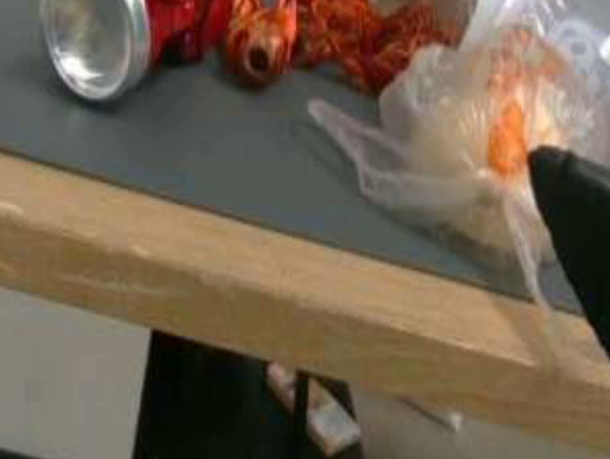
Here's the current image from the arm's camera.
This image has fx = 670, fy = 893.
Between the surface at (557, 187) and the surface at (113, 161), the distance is 17.4 cm.
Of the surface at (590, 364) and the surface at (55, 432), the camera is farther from the surface at (55, 432).
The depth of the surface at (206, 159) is 27.5 cm.
